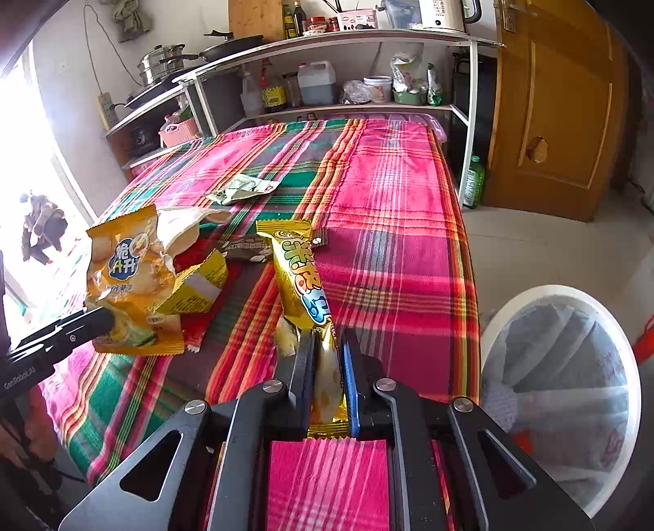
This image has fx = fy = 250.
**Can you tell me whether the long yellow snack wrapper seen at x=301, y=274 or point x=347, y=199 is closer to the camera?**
the long yellow snack wrapper seen at x=301, y=274

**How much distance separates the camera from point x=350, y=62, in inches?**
34.4 inches

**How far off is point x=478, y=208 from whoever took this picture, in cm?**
95.2 centimeters

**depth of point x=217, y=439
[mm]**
61 millimeters

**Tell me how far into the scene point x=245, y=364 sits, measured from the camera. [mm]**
131 millimeters

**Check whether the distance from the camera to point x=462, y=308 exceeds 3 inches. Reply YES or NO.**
YES

